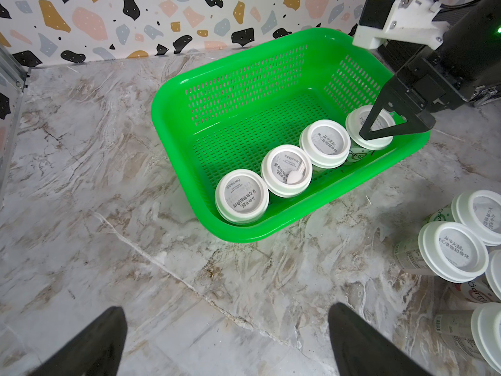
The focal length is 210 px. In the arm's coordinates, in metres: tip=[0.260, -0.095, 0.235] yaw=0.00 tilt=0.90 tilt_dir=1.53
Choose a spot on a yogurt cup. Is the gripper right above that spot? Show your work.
Yogurt cup: at (446, 252)
Going straight down, the gripper lands at: (219, 304)
Offset right in the picture ~ 0.287 m
Offset up in the picture ~ 0.054 m
Picture right, in the arm's axes = (cos(yaw), sin(yaw)) = (cos(0.00), sin(0.00)) = (1.000, 0.000)
Picture up, in the arm's axes = (-sin(yaw), cos(yaw)) = (0.000, 1.000)
Move = offset right * picture right + offset up * picture up = 0.287 * (1.000, 0.000) + 0.054 * (0.000, 1.000) = (0.287, 0.054) m
New position = tip + move = (0.260, -0.095) + (0.287, 0.054) = (0.547, -0.041) m
Distance to move = sqrt(0.287**2 + 0.054**2) = 0.292 m
Lined up (within 0.02 m)? 0.292 >= 0.02, so no
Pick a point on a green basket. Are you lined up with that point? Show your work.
Green basket: at (237, 107)
Going straight down, the gripper lands at: (219, 304)
Offset right in the picture ~ 0.031 m
Offset up in the picture ~ 0.319 m
Picture right, in the arm's axes = (cos(yaw), sin(yaw)) = (cos(0.00), sin(0.00)) = (1.000, 0.000)
Picture up, in the arm's axes = (-sin(yaw), cos(yaw)) = (0.000, 1.000)
Move = offset right * picture right + offset up * picture up = 0.031 * (1.000, 0.000) + 0.319 * (0.000, 1.000) = (0.031, 0.319) m
New position = tip + move = (0.260, -0.095) + (0.031, 0.319) = (0.291, 0.224) m
Distance to move = sqrt(0.031**2 + 0.319**2) = 0.321 m
Lined up (within 0.02 m)? 0.321 >= 0.02, so no
